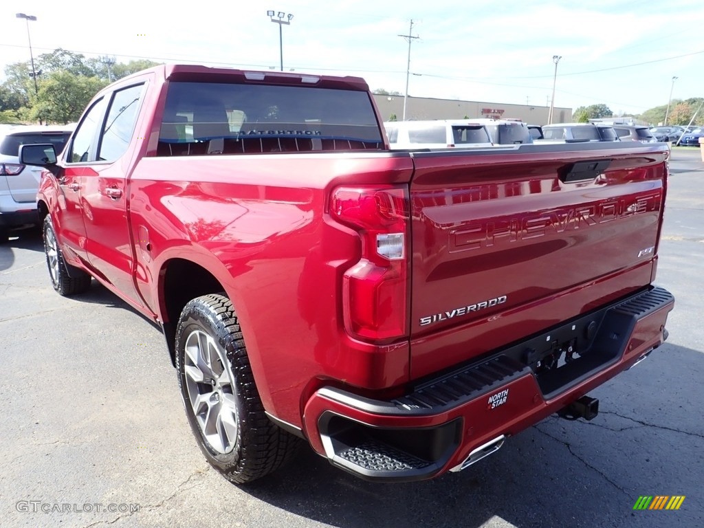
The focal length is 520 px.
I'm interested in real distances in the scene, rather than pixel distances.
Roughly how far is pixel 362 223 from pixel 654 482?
7.18 feet

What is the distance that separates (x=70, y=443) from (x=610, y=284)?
3113mm

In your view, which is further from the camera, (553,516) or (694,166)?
(694,166)

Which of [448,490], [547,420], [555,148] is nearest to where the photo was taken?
[555,148]

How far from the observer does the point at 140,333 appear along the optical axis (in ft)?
15.2

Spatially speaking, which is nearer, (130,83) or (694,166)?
(130,83)

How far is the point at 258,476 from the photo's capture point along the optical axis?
249 centimetres

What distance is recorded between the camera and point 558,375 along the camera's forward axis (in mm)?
2426

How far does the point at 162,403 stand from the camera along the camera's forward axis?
3465 mm

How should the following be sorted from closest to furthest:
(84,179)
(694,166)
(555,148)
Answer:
(555,148) → (84,179) → (694,166)

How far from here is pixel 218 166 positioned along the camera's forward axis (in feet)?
7.72

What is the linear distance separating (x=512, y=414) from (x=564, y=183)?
3.23 ft

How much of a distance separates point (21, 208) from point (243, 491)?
7348 millimetres

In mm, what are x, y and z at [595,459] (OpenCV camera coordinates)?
(1331, 1071, 2867)

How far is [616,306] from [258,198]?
6.34 feet

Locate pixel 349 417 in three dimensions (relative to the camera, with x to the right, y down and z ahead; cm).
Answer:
(-1, 53, 182)

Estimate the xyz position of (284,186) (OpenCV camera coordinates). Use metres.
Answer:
(-0.25, -0.29, 1.95)

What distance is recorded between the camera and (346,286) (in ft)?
5.75

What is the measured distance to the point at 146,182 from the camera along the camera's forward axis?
2889 millimetres

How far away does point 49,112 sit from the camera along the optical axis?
147 ft

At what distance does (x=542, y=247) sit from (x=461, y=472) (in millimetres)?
1303

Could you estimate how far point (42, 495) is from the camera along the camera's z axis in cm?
260

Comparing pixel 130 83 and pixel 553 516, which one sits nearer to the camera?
pixel 553 516
